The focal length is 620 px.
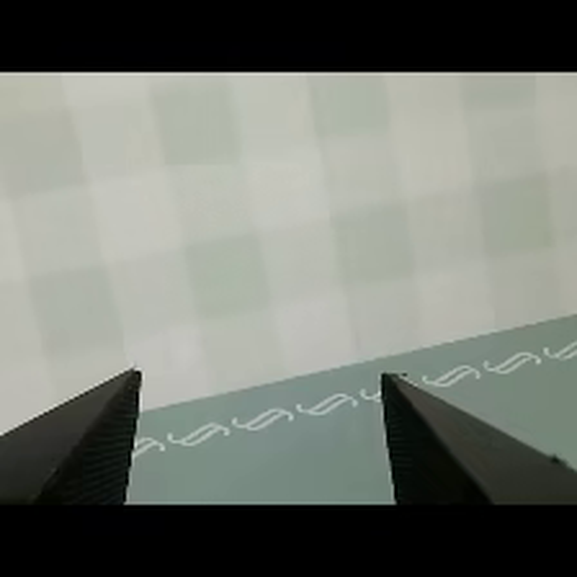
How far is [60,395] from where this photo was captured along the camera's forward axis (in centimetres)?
31.8

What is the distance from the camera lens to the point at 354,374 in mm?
334

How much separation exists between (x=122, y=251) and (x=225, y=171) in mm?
66

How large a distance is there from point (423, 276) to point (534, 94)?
0.112m

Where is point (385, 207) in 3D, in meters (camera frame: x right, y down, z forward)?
(0.061, -0.048, 0.326)

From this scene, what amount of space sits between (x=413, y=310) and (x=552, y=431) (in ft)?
0.352

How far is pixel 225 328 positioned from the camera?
12.76 inches

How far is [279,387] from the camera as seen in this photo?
33.0 cm

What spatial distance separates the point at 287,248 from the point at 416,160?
0.082 m

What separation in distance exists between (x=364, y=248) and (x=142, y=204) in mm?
117

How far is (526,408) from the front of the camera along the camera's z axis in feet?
1.131

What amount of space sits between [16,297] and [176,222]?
89 mm

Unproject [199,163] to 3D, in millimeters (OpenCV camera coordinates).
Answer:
(-35, -69, 314)

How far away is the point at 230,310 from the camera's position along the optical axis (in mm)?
324

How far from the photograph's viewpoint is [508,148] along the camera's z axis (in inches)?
12.95

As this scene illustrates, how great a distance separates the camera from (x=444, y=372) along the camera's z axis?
13.33 inches

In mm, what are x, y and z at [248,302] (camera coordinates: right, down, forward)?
(-11, 2, 324)

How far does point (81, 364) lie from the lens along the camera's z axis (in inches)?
12.52
